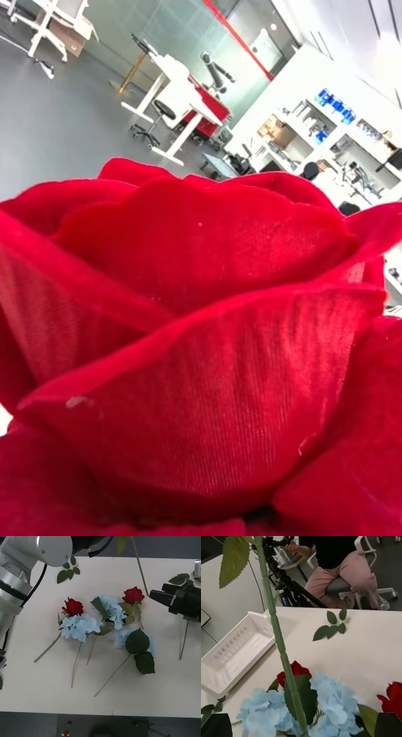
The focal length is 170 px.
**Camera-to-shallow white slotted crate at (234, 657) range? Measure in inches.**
33 inches

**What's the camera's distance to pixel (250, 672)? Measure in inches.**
26 inches

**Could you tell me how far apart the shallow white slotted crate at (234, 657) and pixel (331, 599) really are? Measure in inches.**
43 inches

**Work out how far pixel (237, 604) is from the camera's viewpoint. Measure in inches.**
90 inches

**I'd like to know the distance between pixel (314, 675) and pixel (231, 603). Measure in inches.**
83 inches

